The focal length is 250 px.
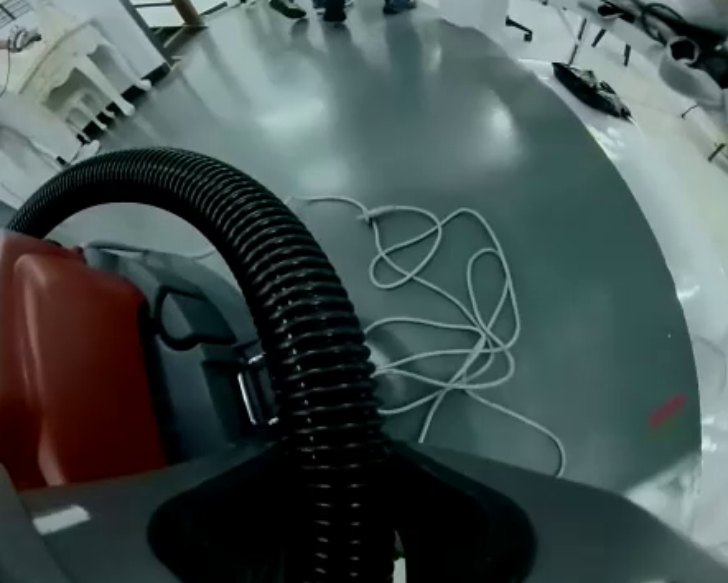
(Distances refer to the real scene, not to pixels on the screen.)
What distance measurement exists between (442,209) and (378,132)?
0.986ft

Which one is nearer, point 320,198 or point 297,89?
point 320,198

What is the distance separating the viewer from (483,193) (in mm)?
516

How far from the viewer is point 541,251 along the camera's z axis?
0.457 m

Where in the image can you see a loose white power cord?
(483,336)

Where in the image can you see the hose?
(294,302)

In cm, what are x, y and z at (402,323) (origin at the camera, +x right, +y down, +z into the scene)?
(7.0, 5.8, 44.7)

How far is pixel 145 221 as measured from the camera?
0.666m

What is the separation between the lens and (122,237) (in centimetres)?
67.0

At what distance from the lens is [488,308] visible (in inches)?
17.19

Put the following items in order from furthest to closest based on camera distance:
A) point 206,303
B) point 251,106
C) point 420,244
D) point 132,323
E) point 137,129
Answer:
point 137,129, point 251,106, point 420,244, point 206,303, point 132,323

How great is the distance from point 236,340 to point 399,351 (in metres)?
0.346

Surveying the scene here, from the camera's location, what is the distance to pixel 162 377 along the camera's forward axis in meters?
0.094

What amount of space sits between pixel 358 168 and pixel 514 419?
2.025 feet

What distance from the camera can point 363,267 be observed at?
19.32 inches

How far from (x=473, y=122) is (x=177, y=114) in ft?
4.345

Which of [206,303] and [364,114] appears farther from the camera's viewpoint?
[364,114]

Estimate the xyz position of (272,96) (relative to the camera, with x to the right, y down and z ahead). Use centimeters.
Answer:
(-32.2, -74.1, 78.2)

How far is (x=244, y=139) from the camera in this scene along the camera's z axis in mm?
704
